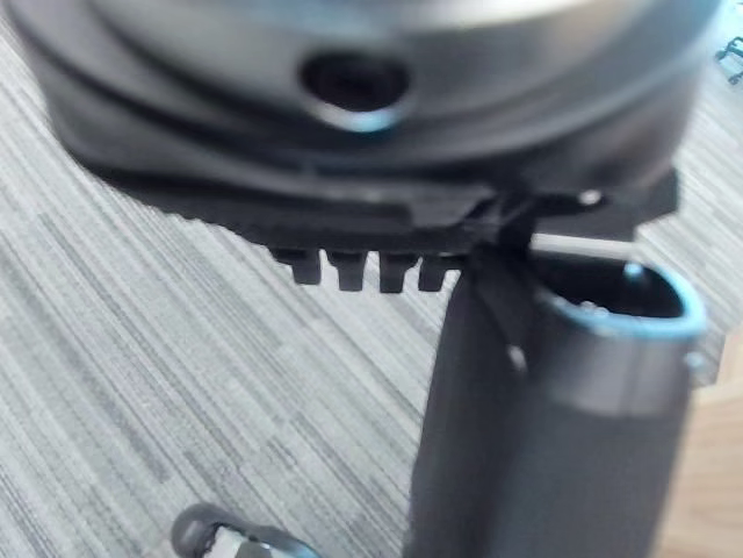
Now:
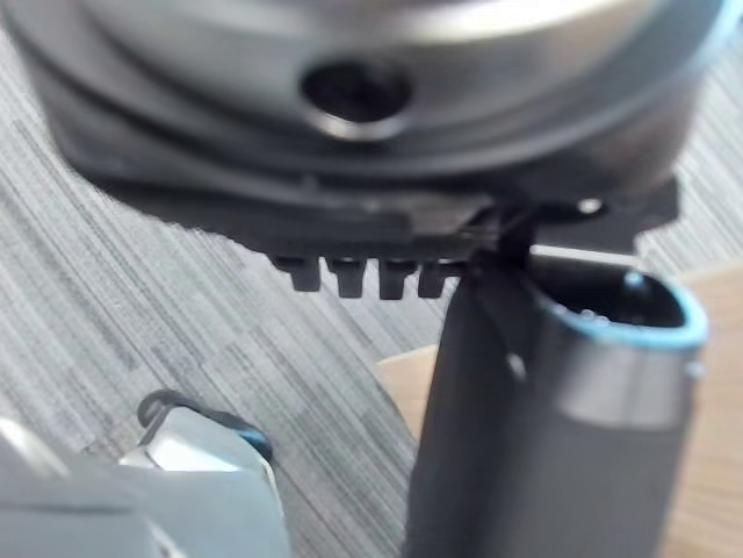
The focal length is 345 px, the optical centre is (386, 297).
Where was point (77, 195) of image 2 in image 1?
[104, 286]
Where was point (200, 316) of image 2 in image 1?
[237, 408]
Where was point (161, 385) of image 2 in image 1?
[196, 498]
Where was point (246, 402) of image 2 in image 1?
[293, 511]
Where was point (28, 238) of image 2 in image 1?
[50, 337]
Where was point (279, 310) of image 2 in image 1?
[322, 393]
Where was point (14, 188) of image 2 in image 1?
[37, 284]
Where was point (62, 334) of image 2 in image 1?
[83, 444]
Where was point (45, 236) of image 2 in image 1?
[69, 333]
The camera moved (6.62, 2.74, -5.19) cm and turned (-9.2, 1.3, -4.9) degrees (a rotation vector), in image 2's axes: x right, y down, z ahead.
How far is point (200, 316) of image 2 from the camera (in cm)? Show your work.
Same point in image 1: (237, 408)
Lens distortion: small
Corrected for the turn = (237, 408) rotated by (9.2, -1.3, 4.9) degrees = (227, 337)
Disparity in x = 227 - 200 = 27 px
Pixels from centre = 227 - 386 = -159 px
Depth = (focal length * move right - pixels from centre * move ahead) / disparity = (345 * 6.62 - (-159) * (-5.19)) / 27 = (2283.9 - 825.21) / 27 = 1458.69 / 27 = 54.0 cm
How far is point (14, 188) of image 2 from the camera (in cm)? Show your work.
Same point in image 1: (37, 284)
Lens distortion: too large to triangulate
Depth by eye: about 49.4 cm
